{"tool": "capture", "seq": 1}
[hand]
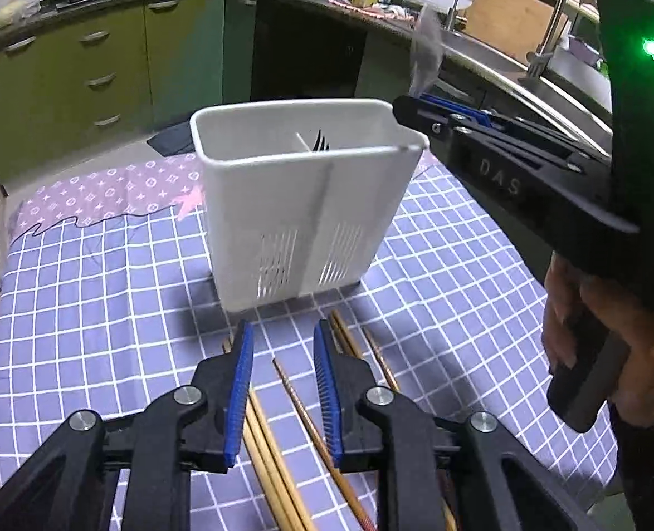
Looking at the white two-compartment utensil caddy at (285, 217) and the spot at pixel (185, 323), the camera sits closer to the white two-compartment utensil caddy at (285, 217).
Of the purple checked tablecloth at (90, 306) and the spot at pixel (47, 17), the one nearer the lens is the purple checked tablecloth at (90, 306).
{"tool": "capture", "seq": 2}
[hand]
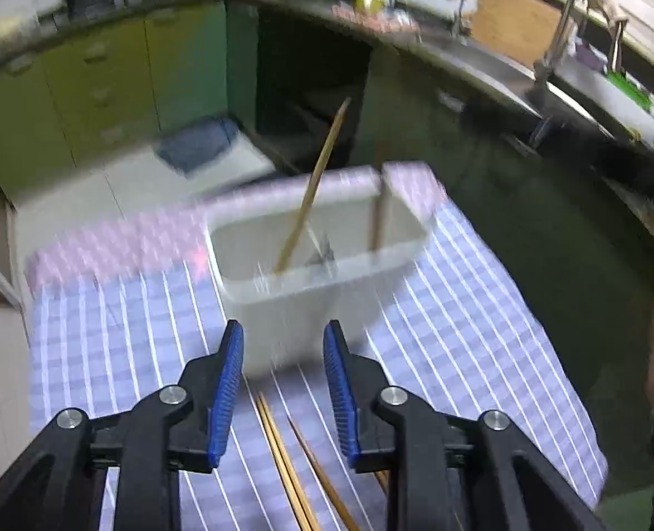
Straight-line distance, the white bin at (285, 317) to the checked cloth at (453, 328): 23.6 cm.
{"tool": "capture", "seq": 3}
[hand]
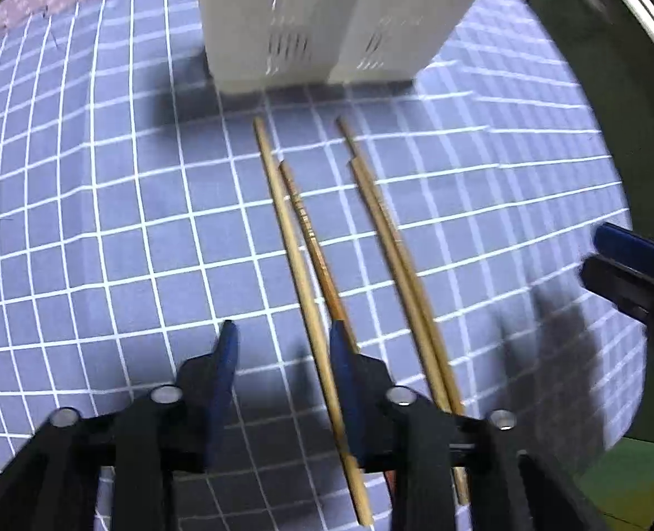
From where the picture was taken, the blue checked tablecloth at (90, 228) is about 15.0 cm away.
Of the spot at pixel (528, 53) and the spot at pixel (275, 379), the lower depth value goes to the spot at pixel (275, 379).
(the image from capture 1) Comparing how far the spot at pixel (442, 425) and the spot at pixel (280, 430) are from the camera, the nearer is the spot at pixel (442, 425).
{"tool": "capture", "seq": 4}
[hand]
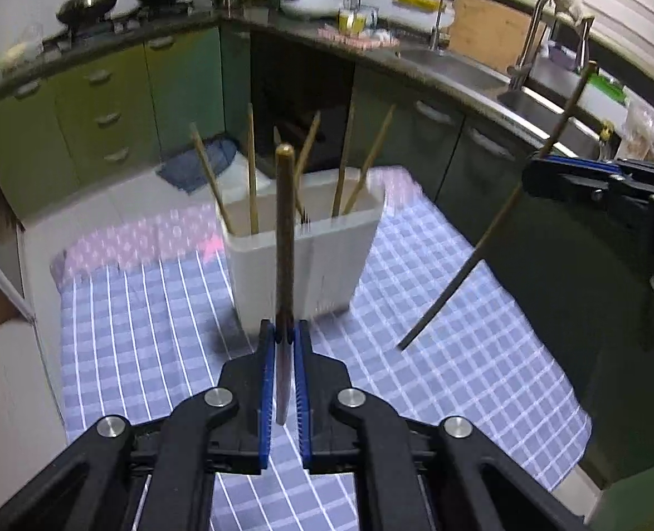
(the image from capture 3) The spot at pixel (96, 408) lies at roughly 13.9 cm from the camera.
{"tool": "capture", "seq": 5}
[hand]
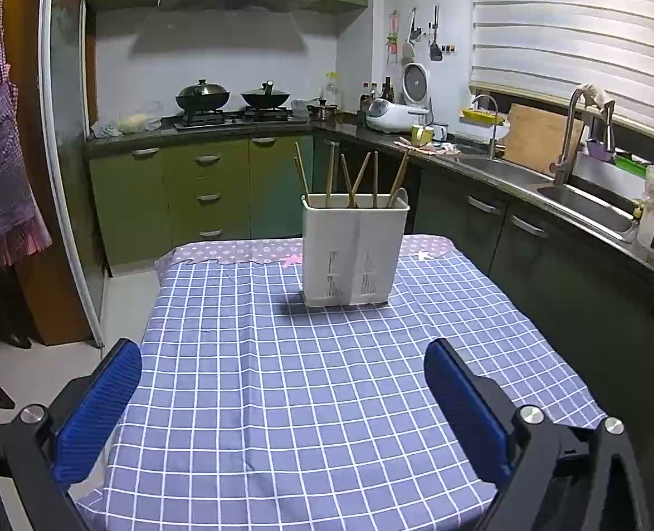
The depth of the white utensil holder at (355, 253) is 47.8 cm.
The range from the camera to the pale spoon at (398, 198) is 49.4 cm.
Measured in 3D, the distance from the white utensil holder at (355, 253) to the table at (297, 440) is 26.2 cm.
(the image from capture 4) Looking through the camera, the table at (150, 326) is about 36.1 cm away.
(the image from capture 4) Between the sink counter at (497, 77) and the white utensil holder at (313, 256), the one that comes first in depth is the white utensil holder.
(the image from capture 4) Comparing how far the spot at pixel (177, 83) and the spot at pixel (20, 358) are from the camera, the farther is the spot at pixel (177, 83).
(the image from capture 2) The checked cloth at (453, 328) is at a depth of 37.5 cm.
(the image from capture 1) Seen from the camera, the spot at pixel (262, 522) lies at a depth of 18.6 cm.
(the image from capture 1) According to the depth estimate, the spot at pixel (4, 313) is 21.7 cm from the camera.
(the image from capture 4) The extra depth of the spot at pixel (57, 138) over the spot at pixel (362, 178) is 80.1 cm.
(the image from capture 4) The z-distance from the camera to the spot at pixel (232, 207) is 29.1 cm.
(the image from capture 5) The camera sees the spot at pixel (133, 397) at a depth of 32.3 cm.
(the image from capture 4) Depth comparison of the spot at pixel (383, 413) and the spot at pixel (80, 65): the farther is the spot at pixel (80, 65).
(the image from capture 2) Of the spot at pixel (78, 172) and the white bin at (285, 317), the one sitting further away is the spot at pixel (78, 172).
